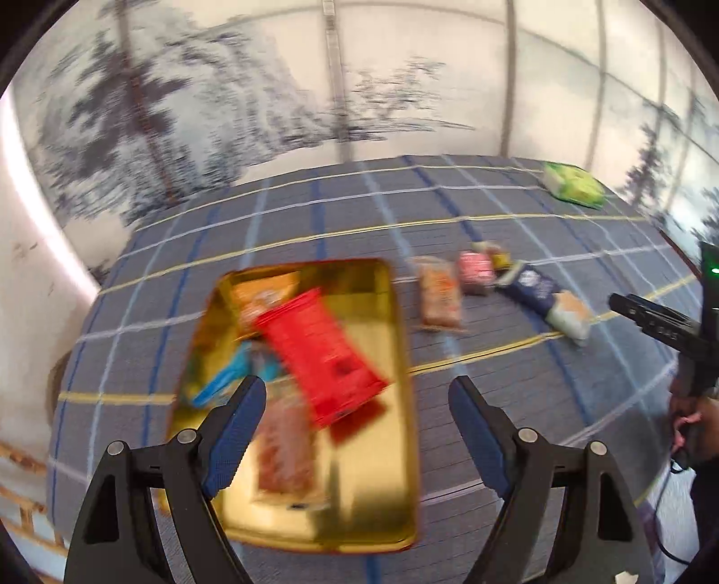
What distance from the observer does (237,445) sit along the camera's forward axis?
0.250ft

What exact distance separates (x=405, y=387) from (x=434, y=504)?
95mm

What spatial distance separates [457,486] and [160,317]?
1.245 feet

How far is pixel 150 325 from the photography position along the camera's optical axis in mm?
291

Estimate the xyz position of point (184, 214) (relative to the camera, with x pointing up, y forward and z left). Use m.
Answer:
(0.198, 0.493, 0.377)

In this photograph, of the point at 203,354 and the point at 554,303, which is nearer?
the point at 203,354

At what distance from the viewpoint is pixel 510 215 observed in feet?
1.264

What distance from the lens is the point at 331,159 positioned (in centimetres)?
66.9

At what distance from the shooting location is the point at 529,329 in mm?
246

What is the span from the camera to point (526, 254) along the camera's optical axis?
12.65 inches

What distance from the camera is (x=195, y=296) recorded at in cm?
31.7

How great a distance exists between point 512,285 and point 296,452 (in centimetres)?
26.4

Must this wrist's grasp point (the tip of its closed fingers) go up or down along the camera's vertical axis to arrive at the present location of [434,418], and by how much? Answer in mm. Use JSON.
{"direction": "down", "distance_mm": 55}

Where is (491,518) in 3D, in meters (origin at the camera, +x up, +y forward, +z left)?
(-0.156, 0.141, -0.098)

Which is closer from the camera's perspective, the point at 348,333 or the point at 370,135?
the point at 348,333

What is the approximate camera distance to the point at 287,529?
0.149 meters

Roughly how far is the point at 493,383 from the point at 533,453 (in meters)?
0.173

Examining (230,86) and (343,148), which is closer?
(230,86)

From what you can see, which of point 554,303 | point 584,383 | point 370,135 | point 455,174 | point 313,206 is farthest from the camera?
point 370,135

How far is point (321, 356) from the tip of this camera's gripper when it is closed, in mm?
76

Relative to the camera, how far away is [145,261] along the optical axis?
0.396 metres

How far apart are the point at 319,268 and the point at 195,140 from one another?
0.592 m

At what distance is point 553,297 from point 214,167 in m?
0.770

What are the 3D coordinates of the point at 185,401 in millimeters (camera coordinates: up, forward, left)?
(-76, 181, 138)

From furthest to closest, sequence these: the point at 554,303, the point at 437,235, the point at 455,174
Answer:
1. the point at 455,174
2. the point at 437,235
3. the point at 554,303

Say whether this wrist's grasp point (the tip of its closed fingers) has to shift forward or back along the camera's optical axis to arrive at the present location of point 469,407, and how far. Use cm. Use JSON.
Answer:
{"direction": "back", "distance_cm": 4.4}

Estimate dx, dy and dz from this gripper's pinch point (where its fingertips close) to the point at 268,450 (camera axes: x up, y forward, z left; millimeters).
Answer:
(-69, 41, 64)
